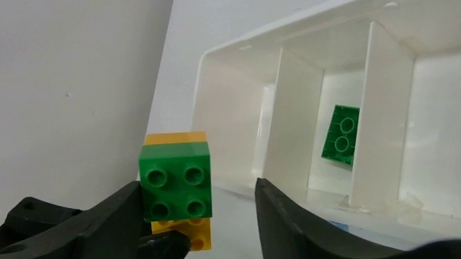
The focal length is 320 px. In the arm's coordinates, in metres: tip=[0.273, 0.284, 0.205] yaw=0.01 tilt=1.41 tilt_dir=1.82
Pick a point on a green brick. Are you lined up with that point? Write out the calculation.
Green brick: at (174, 169)
Where the gripper would land if it went straight down: (199, 186)
Offset right in the picture ≈ 0.007 m, after correcting for the viewing angle (in raw pixels, the point is left of the landing spot)
Offset up in the picture ≈ 0.004 m
Picture right, in the arm's axes = (cos(yaw), sin(yaw)) = (cos(0.01), sin(0.01)) = (1.000, 0.010)
Picture up, in the arm's axes = (-sin(yaw), cos(yaw)) = (-0.010, 1.000)
Move = offset right × picture right + offset up × picture up = 0.007 × (1.000, 0.010) + 0.004 × (-0.010, 1.000) = (0.007, 0.004) m
Goal = tip + move = (0.273, 0.284) + (0.007, 0.004) = (0.280, 0.288) m
Length of the move = √(0.007² + 0.004²) = 0.008 m
Lined up (within 0.02 m)? 0.008 < 0.02, so yes
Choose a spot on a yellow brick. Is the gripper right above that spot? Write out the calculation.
Yellow brick: at (192, 137)
Where the gripper would land if it went straight down: (199, 186)
Offset right in the picture ≈ -0.004 m
Offset up in the picture ≈ 0.026 m
Picture right, in the arm's axes = (cos(yaw), sin(yaw)) = (cos(0.01), sin(0.01)) = (1.000, 0.010)
Picture up, in the arm's axes = (-sin(yaw), cos(yaw)) = (-0.010, 1.000)
Move = offset right × picture right + offset up × picture up = -0.004 × (1.000, 0.010) + 0.026 × (-0.010, 1.000) = (-0.004, 0.026) m
Goal = tip + move = (0.273, 0.284) + (-0.004, 0.026) = (0.269, 0.310) m
Length of the move = √((-0.004)² + 0.026²) = 0.026 m
Lined up (within 0.02 m)? 0.026 ≥ 0.02, so no
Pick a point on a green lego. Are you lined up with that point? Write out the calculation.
Green lego: at (341, 137)
Where the gripper would land if it went straight down: (199, 186)
Offset right in the picture ≈ -0.017 m, after correcting for the viewing angle (in raw pixels, the point is right of the landing spot)
Offset up in the picture ≈ 0.069 m
Picture right, in the arm's axes = (cos(yaw), sin(yaw)) = (cos(0.01), sin(0.01)) = (1.000, 0.010)
Picture up, in the arm's axes = (-sin(yaw), cos(yaw)) = (-0.010, 1.000)
Move = offset right × picture right + offset up × picture up = -0.017 × (1.000, 0.010) + 0.069 × (-0.010, 1.000) = (-0.018, 0.069) m
Goal = tip + move = (0.273, 0.284) + (-0.018, 0.069) = (0.255, 0.353) m
Length of the move = √((-0.018)² + 0.069²) = 0.071 m
Lined up (within 0.02 m)? 0.071 ≥ 0.02, so no
